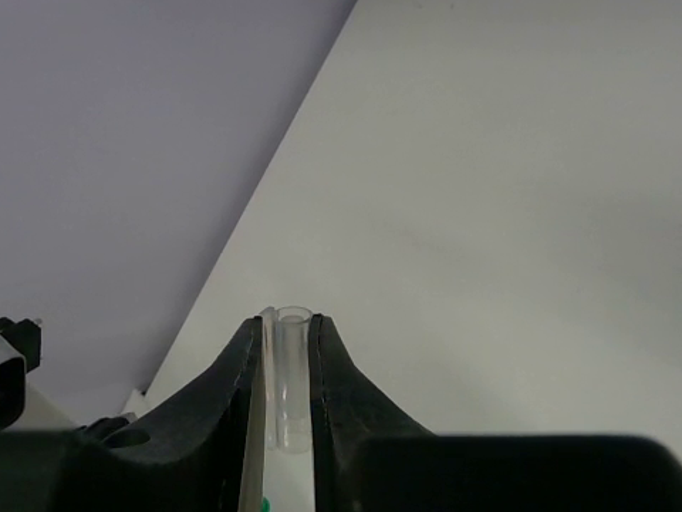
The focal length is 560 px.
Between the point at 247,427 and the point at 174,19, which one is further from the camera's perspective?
the point at 174,19

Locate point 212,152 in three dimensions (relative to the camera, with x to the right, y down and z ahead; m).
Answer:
(-0.157, -0.126, 0.678)

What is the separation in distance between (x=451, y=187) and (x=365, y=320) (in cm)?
13.1

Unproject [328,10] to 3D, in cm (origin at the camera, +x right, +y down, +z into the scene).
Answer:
(-1.5, -30.4, 69.4)

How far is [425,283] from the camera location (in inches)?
17.51

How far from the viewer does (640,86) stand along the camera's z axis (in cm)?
37.8

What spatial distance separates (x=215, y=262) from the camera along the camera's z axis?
28.79 inches

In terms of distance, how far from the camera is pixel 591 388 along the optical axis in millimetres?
326

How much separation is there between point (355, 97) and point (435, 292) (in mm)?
277

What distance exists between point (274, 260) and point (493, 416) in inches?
12.31

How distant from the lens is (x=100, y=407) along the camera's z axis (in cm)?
71.0

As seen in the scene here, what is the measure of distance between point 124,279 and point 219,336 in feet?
0.485

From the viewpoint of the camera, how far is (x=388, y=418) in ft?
0.269

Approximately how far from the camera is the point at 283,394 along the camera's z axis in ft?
0.526

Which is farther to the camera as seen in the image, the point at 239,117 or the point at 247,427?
the point at 239,117

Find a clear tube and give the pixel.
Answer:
(291,396)

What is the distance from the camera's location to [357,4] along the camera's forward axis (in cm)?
69.7

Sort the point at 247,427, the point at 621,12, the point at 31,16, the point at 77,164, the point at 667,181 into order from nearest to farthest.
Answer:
the point at 247,427
the point at 667,181
the point at 621,12
the point at 31,16
the point at 77,164
